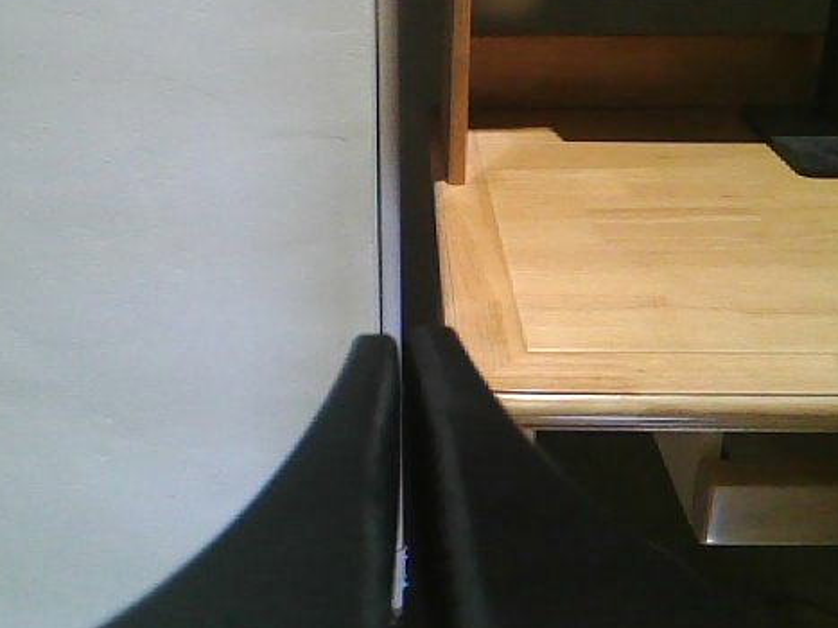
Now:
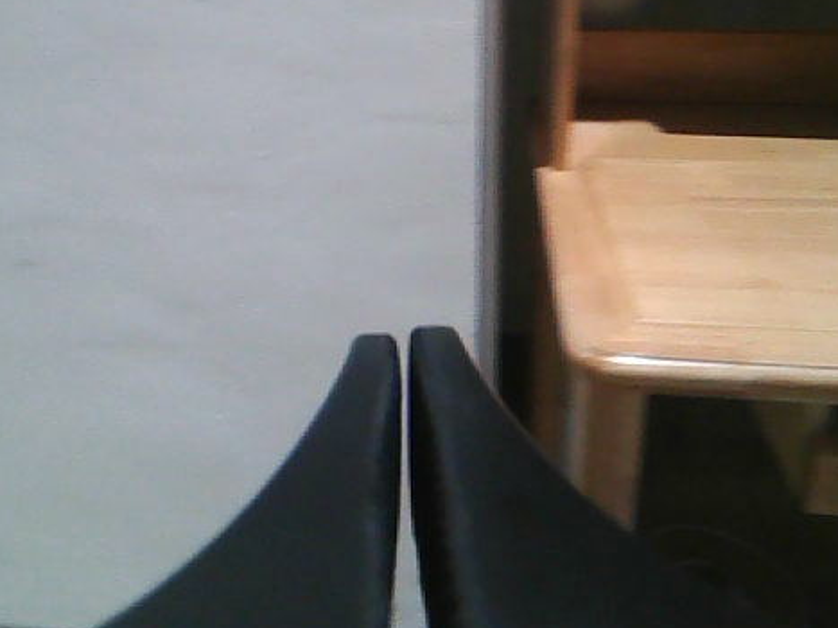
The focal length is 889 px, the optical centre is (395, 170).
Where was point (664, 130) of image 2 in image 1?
[563, 137]
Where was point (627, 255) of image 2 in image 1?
[521, 276]
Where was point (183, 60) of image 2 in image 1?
[51, 78]
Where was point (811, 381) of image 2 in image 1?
[703, 409]
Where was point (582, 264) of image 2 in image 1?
[475, 288]
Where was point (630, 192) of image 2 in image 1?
[528, 206]
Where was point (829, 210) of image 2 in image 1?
[725, 220]
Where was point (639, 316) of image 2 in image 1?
[531, 345]
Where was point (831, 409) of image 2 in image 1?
[726, 433]
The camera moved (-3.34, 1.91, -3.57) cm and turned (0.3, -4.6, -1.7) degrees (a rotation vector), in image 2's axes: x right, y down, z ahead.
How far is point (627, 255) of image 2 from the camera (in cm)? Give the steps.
In image 1: (521, 276)
Lens distortion: small
Corrected for the turn = (521, 276) rotated by (-0.3, 4.6, 1.7) degrees = (592, 287)
Parallax in x = 592 - 627 = -35 px
Pixels from centre = 592 - 395 = 197 px
Depth = (focal length * move right - pixels from centre * move ahead) / parallax = (889 * (-3.34) - 197 * (-3.57)) / (-35) = (-2969.26 - (-703.29)) / (-35) = -2265.97 / (-35) = 64.7 cm
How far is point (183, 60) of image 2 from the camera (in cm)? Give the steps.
In image 1: (51, 78)
Lens distortion: small
Corrected for the turn = (51, 78) rotated by (-0.3, 4.6, 1.7) degrees = (134, 76)
Parallax in x = 134 - 183 = -49 px
Pixels from centre = 134 - 395 = -261 px
Depth = (focal length * move right - pixels from centre * move ahead) / parallax = (889 * (-3.34) - (-261) * (-3.57)) / (-49) = (-2969.26 - 931.77) / (-49) = -3901.03 / (-49) = 79.6 cm
